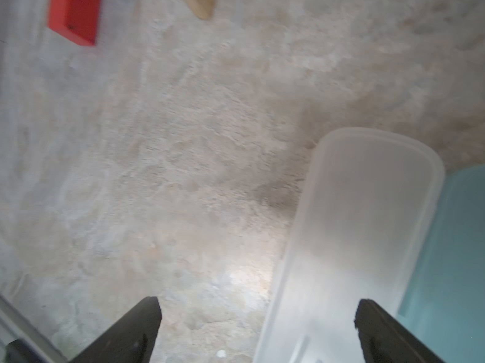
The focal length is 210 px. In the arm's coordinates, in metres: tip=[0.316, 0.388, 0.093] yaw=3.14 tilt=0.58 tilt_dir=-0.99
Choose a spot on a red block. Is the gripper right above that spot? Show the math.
Red block: at (73, 14)
Spot straight below the gripper: (290, 257)
Error right in the picture ≈ -0.210 m
Error up in the picture ≈ 0.213 m
Picture right, in the arm's axes = (cos(yaw), sin(yaw)) = (cos(3.14), sin(3.14)) = (-1.000, 0.002)
Picture up, in the arm's axes = (-sin(yaw), cos(yaw)) = (-0.002, -1.000)
Move = error right * picture right + error up * picture up = -0.210 * (-1.000, 0.002) + 0.213 * (-0.002, -1.000) = (0.210, -0.213) m
Target = tip + move = (0.316, 0.388) + (0.210, -0.213) = (0.526, 0.175) m
Length of the move = sqrt(0.210^2 + (-0.213)^2) = 0.299 m
Lined up (within 0.02 m)? 0.299 >= 0.02, so no
